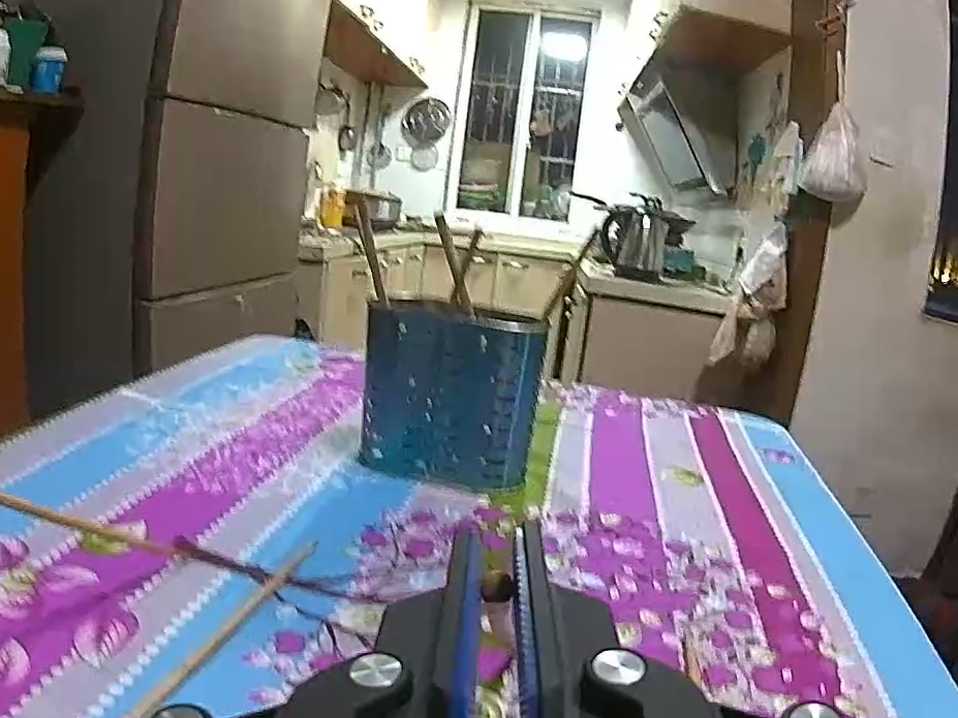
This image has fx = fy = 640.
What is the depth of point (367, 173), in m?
3.57
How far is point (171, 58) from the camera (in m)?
0.84
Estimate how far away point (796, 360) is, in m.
1.56
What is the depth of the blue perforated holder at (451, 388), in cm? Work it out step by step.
Real size ≈ 14.2 cm
Edges: (364, 379), (534, 409)
Size in the image = √((534 - 364)² + (409 - 379)²) = 173 px
Depth = focal length × real size / size in the image = 640 × 14.2 / 173 = 52.5 cm
